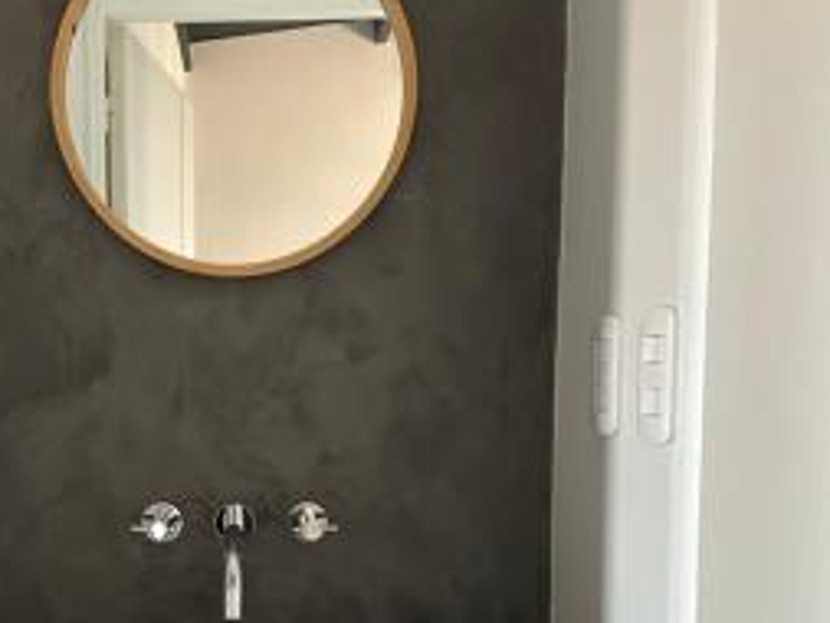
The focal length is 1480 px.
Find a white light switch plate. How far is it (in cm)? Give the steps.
Pixel: (657, 375)
Edge pixels: (654, 441), (657, 309)
Size in the image = sqrt((657 - 654)**2 + (441 - 309)**2) = 132 px
Actual size ~ 12.8 cm
Depth = focal length * actual size / size in the image = 1480 * 12.8 / 132 = 143.5 cm
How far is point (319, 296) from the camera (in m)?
1.815
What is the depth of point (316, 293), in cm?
181.4
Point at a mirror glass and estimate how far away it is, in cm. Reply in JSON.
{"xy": [234, 86], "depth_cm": 178.9}
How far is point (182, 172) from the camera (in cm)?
179.7
